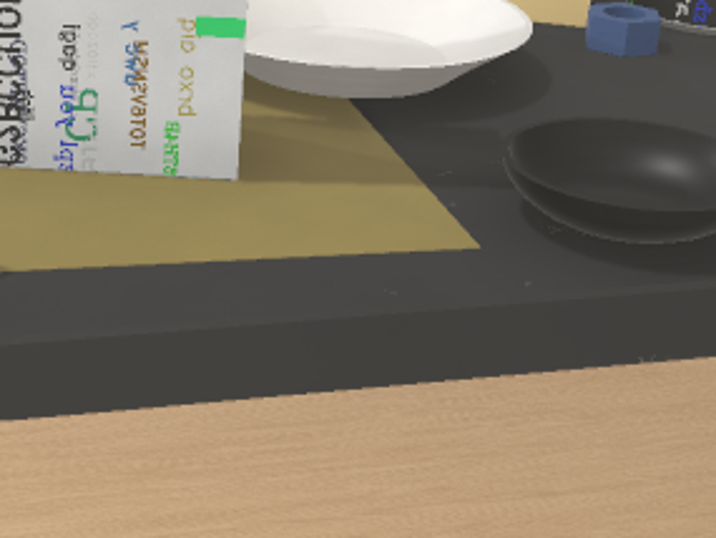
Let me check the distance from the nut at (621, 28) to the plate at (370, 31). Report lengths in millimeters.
117 millimeters

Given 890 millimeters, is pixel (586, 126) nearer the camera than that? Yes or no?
yes

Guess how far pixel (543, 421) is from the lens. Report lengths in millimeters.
2036 millimeters

